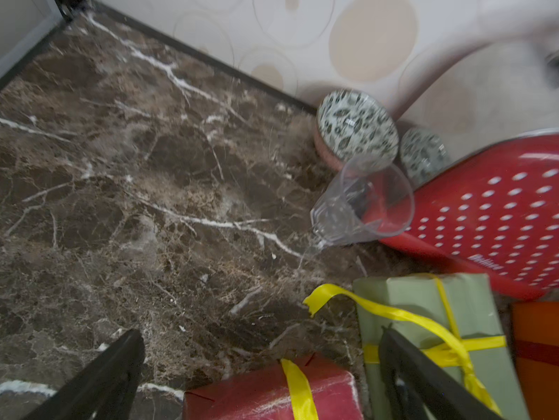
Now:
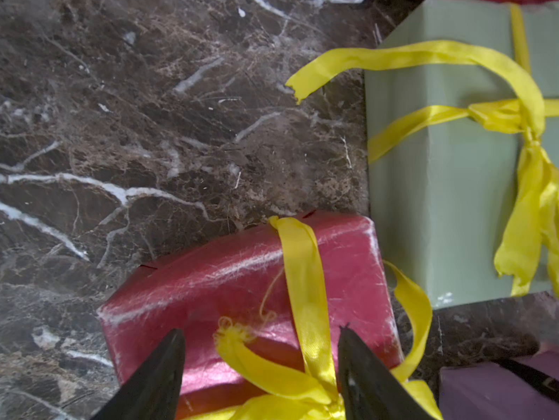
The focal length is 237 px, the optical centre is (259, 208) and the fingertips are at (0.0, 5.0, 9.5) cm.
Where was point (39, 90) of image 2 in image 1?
[142, 318]
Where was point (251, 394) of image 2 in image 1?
out of view
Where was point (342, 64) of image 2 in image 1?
[338, 290]
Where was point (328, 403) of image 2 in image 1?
out of view
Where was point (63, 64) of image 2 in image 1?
[160, 299]
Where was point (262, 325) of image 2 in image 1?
out of view
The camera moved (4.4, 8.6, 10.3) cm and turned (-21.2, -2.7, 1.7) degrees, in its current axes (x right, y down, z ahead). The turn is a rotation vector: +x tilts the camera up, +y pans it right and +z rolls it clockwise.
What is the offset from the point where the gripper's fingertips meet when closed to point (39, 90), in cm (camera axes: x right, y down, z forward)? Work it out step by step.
In image 1: (142, 318)
Lens distortion: small, but non-square pixels can throw off triangulation
Depth by eye ≈ 15.7 cm
Right of the camera ≈ -14.7 cm
Down from the camera ≈ -7.4 cm
From the fingertips = (right, down, depth) - fingertips = (-14.7, -7.4, 15.7) - (0.0, 5.0, 9.5) = (-14.7, -12.4, 6.2) cm
If I closed now, would that point be between the fingertips? no
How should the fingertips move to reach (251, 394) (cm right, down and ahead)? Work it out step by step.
In image 1: out of view, so can't triangulate
Depth by eye ≈ 10.4 cm
Right of the camera ≈ -0.4 cm
Down from the camera ≈ 7.6 cm
From the fingertips = (right, down, depth) - fingertips = (-0.4, 7.6, 10.4) - (0.0, 5.0, 9.5) = (-0.4, 2.6, 0.9) cm
If I closed now, would that point be between the fingertips? no
